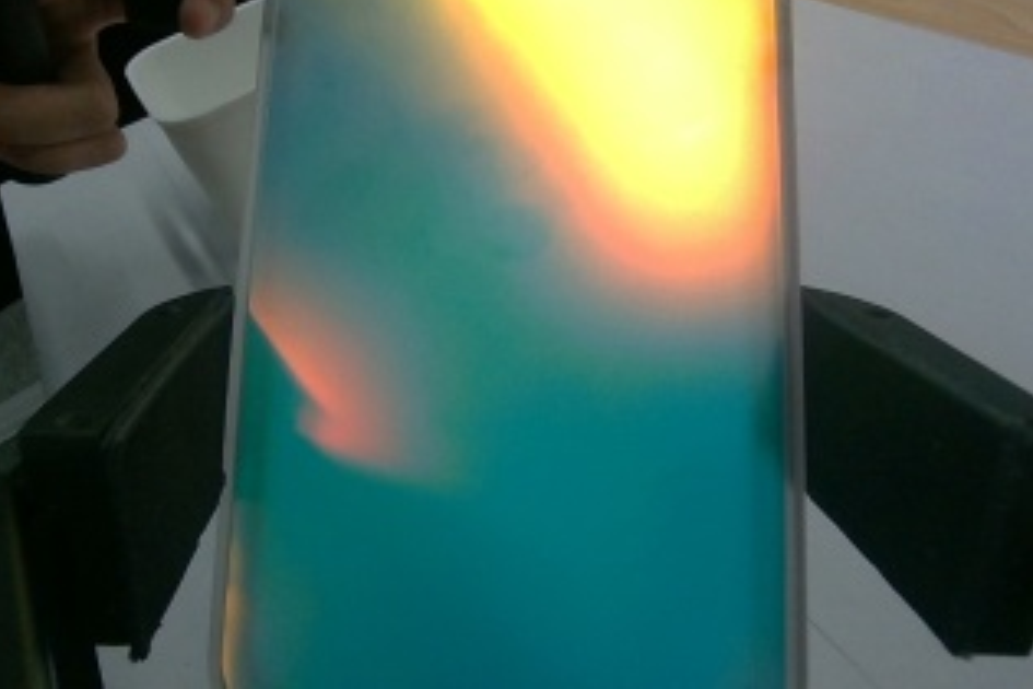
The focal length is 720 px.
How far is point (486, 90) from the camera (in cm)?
8.3
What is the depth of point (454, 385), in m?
0.08
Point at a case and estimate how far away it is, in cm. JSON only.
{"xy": [519, 310], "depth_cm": 8.1}
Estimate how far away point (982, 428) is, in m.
0.06
